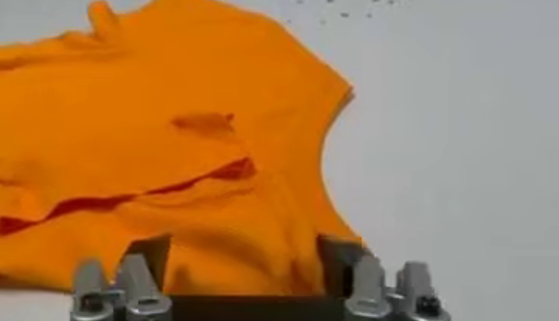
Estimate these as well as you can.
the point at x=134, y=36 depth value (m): 0.450
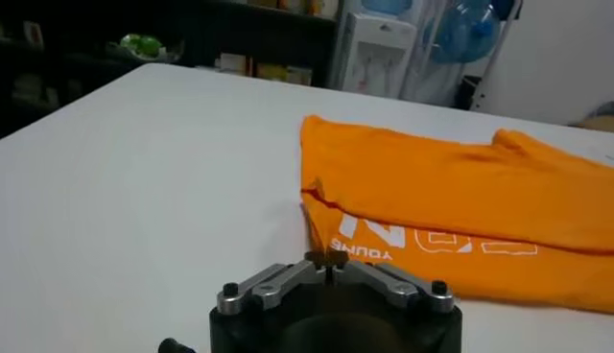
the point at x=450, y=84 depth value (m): 1.957
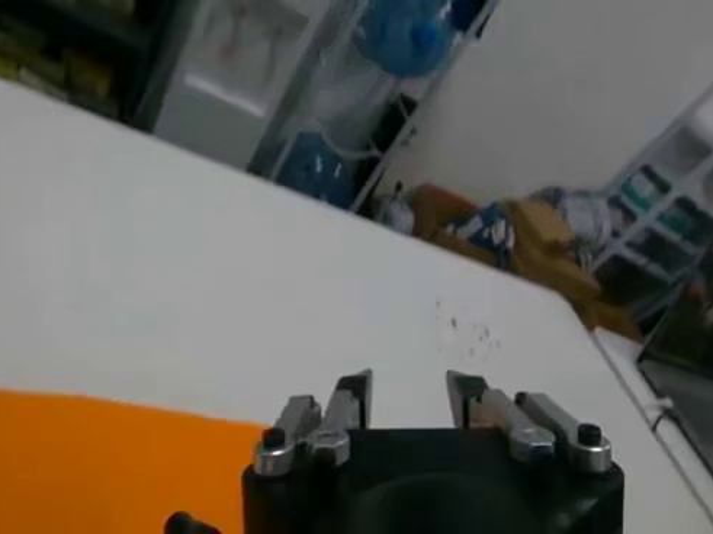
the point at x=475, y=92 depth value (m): 1.982
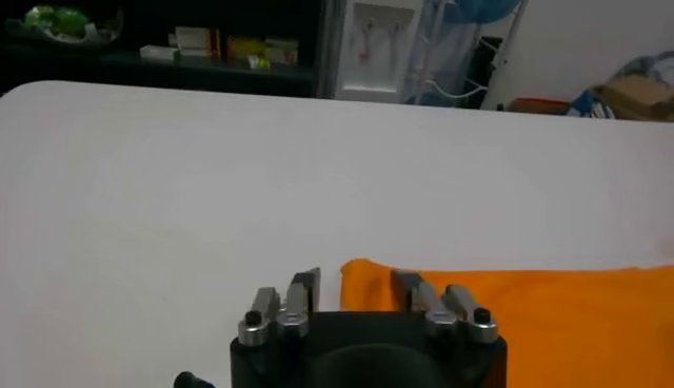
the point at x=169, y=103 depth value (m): 0.395
